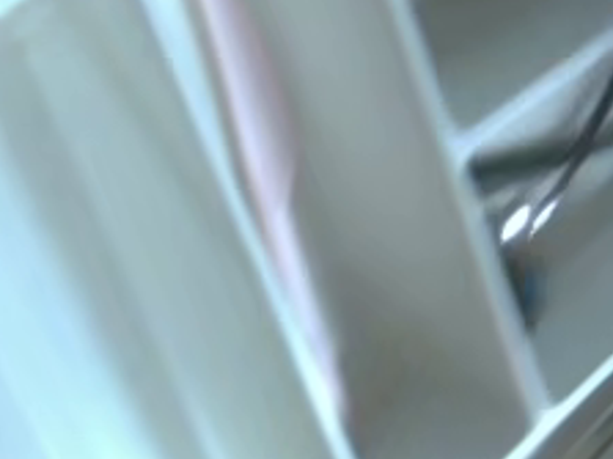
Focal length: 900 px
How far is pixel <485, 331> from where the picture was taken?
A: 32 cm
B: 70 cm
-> A
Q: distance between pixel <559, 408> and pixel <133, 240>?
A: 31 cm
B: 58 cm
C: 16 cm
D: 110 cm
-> C
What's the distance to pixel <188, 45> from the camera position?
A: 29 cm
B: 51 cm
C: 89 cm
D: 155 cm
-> A
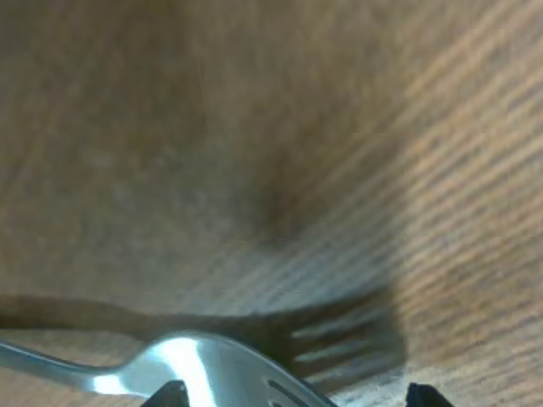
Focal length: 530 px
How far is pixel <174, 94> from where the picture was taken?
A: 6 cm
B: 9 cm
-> B
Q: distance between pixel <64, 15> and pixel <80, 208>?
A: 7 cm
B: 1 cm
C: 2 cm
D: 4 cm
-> D
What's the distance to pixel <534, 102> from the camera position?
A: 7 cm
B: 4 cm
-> A
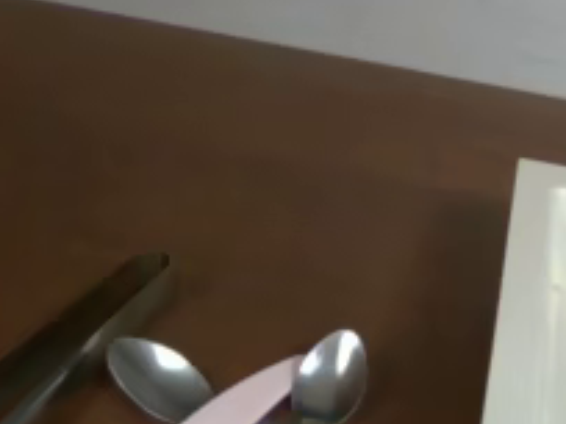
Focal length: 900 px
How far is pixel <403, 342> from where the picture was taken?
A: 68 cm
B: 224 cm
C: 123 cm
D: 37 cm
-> D
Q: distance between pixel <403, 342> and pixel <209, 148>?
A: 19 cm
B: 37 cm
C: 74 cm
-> A
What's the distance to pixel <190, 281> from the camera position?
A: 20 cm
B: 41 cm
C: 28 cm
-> B
